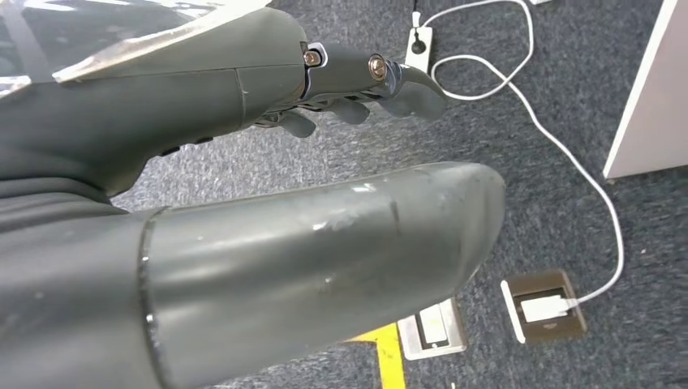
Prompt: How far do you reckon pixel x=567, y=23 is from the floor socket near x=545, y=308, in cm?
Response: They're about 64.5 centimetres apart.

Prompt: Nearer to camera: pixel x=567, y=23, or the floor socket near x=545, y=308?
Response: The floor socket near x=545, y=308 is nearer.

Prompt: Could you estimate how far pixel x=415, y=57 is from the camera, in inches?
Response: Roughly 32.8 inches from the viewpoint.

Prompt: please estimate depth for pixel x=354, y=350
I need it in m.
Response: Close to 0.658 metres.

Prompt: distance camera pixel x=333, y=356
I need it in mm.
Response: 663 millimetres or so.

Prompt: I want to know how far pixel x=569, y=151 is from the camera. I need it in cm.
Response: Somewhere near 69.1 centimetres.

